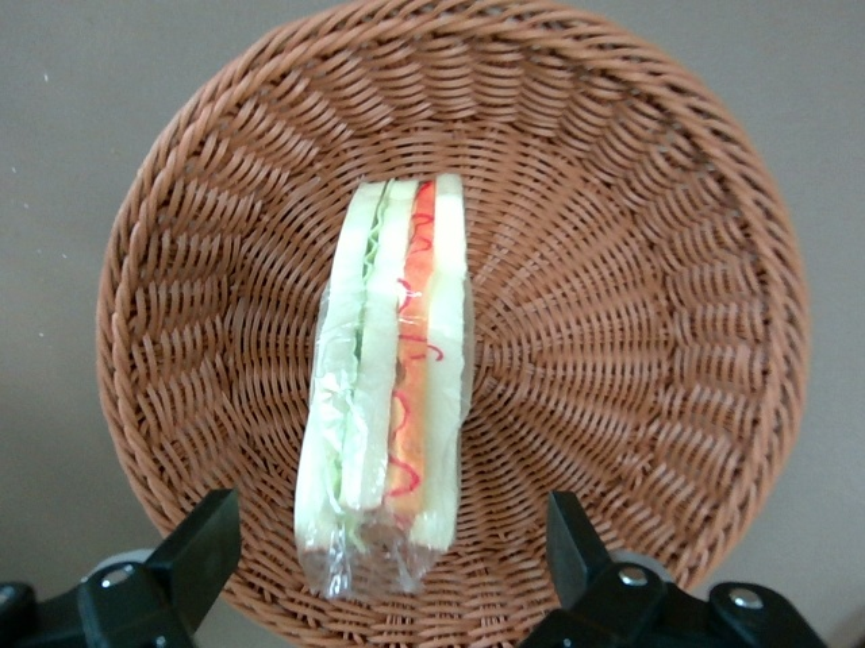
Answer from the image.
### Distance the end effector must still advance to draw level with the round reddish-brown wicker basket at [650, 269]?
About 101 mm, forward only.

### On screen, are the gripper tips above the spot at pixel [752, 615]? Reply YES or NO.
YES.

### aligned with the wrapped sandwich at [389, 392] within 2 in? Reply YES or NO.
YES

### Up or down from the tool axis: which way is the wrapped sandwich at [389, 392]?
You'd move up.

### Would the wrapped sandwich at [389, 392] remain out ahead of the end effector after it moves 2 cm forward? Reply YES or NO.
NO

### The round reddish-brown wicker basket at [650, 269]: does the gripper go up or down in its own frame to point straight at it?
Shift up.

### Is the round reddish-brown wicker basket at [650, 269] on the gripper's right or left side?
Right, no doubt.

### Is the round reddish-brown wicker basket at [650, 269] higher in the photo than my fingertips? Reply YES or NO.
YES.

